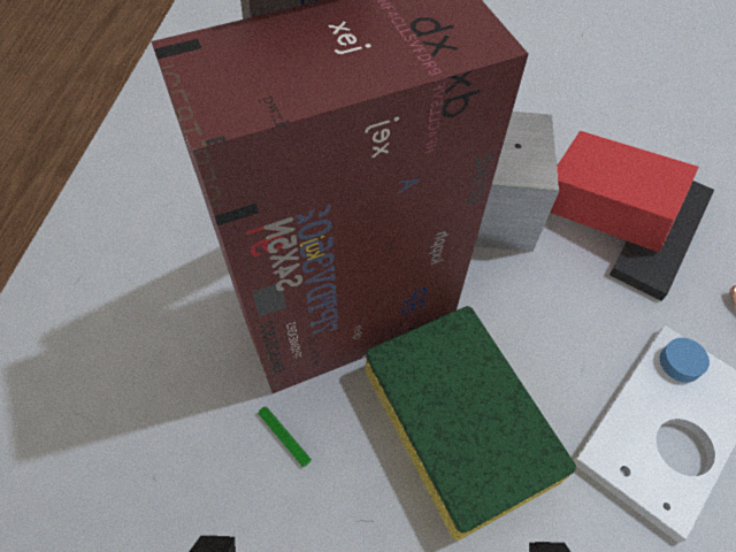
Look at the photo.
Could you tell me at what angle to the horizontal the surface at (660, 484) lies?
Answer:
0 degrees.
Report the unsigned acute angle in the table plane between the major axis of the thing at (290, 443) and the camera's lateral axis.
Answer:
48 degrees.
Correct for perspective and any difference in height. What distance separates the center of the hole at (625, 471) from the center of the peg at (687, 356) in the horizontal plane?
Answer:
8cm.
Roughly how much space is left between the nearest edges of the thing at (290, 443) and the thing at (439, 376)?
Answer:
5cm.
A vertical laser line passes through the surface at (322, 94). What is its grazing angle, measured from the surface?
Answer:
90 degrees.
